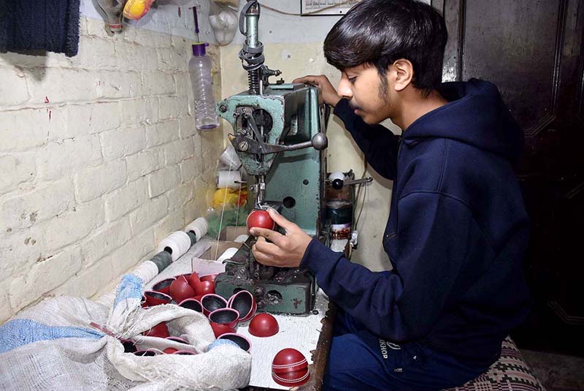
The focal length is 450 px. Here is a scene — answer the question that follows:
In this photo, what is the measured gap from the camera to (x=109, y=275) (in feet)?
4.84

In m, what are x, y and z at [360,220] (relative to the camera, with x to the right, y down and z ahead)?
(0.37, 0.14, 2.47)

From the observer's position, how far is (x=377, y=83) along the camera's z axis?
4.00 ft

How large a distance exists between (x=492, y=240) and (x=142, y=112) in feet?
4.02

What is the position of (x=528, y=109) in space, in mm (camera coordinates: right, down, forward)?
(1193, -435, 2275)

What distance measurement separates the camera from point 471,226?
1088 millimetres

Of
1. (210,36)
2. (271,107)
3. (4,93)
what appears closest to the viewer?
(4,93)

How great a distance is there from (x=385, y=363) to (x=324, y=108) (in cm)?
108

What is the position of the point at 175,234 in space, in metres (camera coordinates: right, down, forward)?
(-0.47, 0.16, 1.82)

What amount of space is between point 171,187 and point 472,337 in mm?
1252

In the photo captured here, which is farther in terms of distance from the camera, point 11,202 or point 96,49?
point 96,49

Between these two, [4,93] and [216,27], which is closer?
[4,93]

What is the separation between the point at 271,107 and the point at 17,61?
645 mm

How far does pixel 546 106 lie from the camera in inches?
88.8

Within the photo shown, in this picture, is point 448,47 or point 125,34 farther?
point 448,47

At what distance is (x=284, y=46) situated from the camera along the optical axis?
7.51 feet

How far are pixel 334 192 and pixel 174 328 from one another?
3.74 feet

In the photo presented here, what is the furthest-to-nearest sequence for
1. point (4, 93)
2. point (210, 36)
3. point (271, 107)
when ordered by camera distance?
point (210, 36), point (271, 107), point (4, 93)

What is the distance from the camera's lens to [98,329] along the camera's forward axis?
1049 mm

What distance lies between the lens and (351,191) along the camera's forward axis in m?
2.18

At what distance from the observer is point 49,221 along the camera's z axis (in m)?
1.20

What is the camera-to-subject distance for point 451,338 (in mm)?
1247

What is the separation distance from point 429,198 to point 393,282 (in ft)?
0.77
